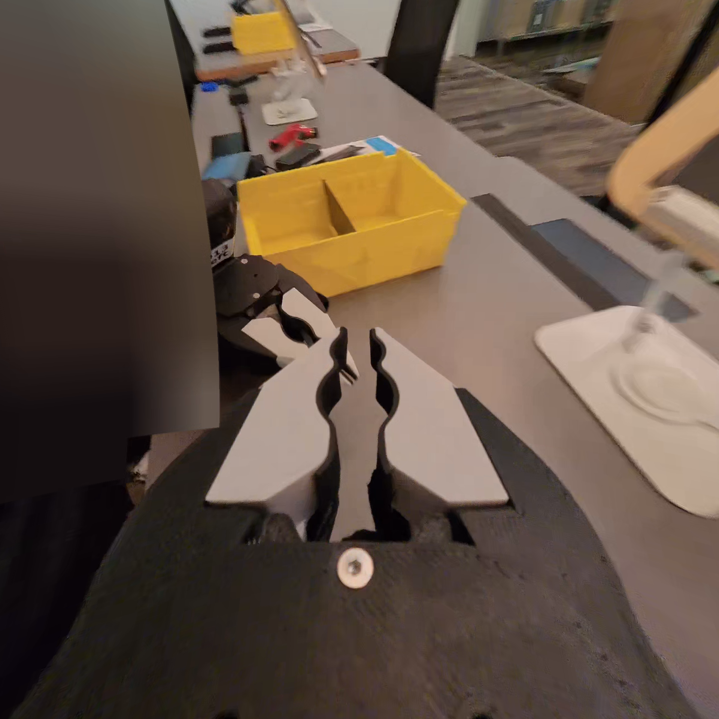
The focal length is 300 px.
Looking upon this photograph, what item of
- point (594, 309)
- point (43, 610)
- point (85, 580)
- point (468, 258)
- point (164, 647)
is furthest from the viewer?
point (468, 258)

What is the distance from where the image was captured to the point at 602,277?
44.8 centimetres

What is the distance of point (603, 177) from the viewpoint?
77.87 inches

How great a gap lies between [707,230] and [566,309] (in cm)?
20.4

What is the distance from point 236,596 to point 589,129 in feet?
11.756

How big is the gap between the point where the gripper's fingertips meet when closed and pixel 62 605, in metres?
0.307

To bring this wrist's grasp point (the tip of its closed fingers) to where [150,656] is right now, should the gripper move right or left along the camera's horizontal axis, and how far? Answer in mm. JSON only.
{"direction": "left", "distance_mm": 28}

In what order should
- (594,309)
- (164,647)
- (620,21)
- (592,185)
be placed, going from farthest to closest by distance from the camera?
(620,21) → (592,185) → (594,309) → (164,647)

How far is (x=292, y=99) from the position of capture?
105.2 cm

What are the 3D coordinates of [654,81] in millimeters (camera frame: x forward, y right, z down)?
(2200, 2153, -2030)

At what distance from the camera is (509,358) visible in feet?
1.224

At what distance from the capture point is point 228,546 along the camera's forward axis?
0.056 m

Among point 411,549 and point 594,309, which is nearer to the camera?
point 411,549

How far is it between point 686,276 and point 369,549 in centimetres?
62.8

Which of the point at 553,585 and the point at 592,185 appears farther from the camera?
the point at 592,185

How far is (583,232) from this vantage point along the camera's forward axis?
1.684ft

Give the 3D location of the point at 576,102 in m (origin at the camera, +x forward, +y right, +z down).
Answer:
(2.805, 2.018, -2.390)

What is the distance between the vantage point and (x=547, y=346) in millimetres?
375

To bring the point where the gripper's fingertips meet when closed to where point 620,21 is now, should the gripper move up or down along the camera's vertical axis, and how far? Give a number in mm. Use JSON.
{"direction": "up", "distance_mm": 2526}

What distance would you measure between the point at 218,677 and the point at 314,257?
387mm

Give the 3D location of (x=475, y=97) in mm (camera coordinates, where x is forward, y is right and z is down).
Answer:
(3037, 1163, -2633)

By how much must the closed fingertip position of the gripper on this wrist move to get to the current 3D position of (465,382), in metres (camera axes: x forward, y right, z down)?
(0.203, 0.124, 0.042)

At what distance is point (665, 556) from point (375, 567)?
1.117ft

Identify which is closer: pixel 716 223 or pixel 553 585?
pixel 553 585

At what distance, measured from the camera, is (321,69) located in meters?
0.923

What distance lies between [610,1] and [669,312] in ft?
20.276

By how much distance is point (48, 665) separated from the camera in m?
0.211
